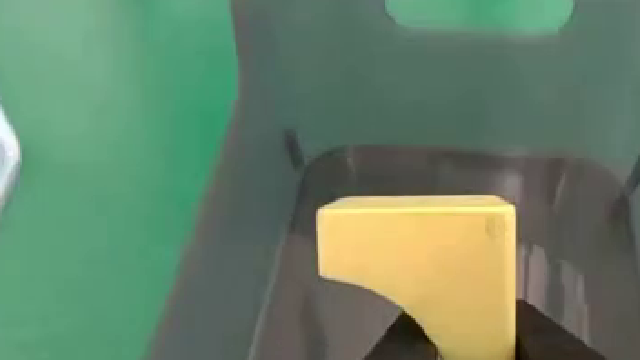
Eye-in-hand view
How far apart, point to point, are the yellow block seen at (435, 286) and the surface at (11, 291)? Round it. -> 0.17 m
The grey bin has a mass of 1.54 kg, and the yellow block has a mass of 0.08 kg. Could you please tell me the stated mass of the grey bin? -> 1.54 kg
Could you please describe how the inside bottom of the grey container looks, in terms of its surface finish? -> Shiny, with light reflections
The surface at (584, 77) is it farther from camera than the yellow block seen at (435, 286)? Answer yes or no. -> yes
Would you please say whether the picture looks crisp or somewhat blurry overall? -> Somewhat blurry
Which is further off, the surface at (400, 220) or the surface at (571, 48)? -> the surface at (571, 48)
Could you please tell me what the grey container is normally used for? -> Holding or carrying things
